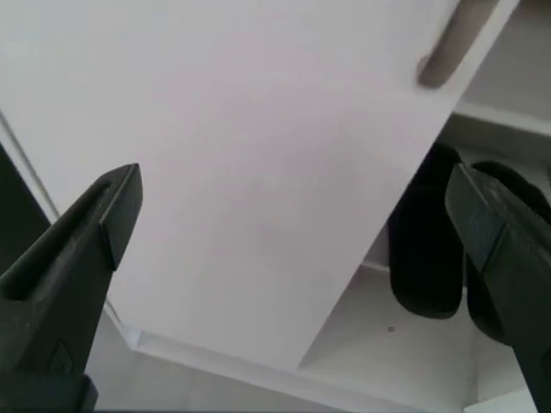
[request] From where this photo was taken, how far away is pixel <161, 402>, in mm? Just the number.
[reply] 726
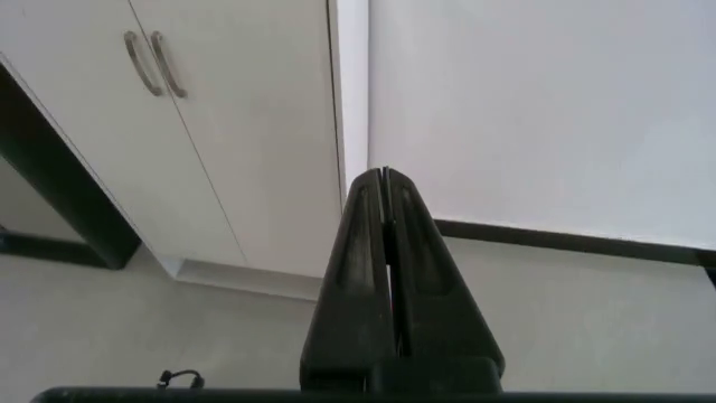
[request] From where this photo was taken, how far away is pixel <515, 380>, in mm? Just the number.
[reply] 947
